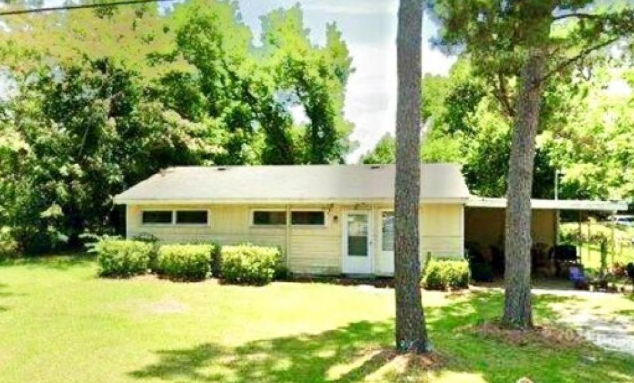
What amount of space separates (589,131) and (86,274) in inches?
623

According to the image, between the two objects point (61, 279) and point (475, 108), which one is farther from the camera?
point (475, 108)

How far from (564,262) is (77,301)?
14.1 m

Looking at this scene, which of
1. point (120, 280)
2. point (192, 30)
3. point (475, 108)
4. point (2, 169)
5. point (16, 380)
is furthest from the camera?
point (475, 108)

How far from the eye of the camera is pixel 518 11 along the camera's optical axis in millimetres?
8837

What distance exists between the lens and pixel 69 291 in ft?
47.1

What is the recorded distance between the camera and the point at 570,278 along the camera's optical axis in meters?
16.9

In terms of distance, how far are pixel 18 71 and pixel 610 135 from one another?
2044 cm

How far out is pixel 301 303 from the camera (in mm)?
13057

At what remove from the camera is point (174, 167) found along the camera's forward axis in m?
24.5

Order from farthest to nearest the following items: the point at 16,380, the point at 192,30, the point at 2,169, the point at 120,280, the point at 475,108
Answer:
the point at 475,108 > the point at 192,30 > the point at 2,169 > the point at 120,280 > the point at 16,380

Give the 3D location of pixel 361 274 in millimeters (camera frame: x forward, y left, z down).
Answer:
(16974, -1248, 2349)

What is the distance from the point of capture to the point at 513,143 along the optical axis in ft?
32.8

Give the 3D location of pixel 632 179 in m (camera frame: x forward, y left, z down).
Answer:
(15.42, -8.07, -0.30)

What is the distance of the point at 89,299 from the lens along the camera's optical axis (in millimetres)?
13099

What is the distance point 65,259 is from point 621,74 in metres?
18.9

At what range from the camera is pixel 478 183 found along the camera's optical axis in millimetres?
32575

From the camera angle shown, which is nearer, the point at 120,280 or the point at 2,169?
the point at 120,280

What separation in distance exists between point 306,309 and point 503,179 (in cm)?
2195

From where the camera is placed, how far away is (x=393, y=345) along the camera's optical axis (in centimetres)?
881

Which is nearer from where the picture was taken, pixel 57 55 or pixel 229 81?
pixel 57 55

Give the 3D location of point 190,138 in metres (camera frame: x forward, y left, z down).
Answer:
(23.91, 5.04, -2.12)

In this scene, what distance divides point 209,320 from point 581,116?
13.9 metres
